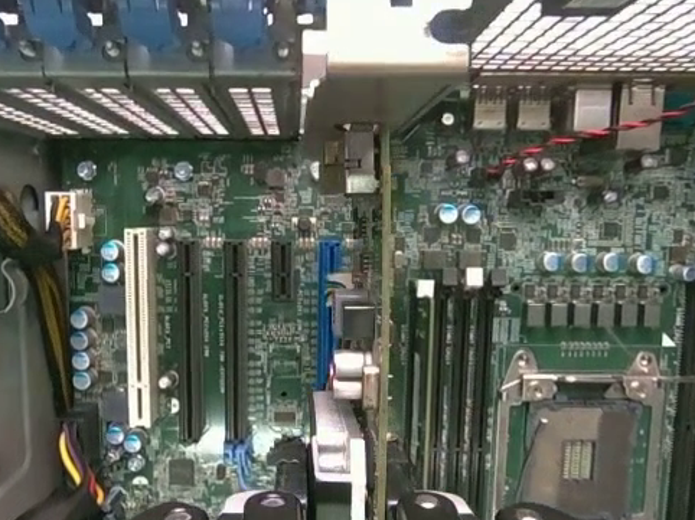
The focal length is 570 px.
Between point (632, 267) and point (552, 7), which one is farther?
point (632, 267)

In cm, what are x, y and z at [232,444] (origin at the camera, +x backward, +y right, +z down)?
(-24.5, -5.1, 8.2)

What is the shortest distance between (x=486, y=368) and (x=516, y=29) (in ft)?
0.469

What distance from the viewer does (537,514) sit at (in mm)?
102

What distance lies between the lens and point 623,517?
26.7 centimetres

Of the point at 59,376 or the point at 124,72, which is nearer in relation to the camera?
the point at 124,72

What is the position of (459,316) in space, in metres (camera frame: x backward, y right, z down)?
(-0.253, 0.049, 0.025)

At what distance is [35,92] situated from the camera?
0.491 feet

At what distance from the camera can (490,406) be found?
0.855 feet

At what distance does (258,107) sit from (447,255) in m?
0.113

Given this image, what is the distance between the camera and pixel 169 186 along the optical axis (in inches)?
9.56

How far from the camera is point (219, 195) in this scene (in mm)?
245

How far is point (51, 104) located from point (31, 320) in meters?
0.099

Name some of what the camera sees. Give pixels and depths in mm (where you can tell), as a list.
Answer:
- bare CPU socket (578, 454): 265 mm
- gpu (351, 422)

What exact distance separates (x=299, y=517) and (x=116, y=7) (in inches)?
4.67

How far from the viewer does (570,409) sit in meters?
0.262

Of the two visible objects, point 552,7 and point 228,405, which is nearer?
point 552,7

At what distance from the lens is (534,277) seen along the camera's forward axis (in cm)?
25.8
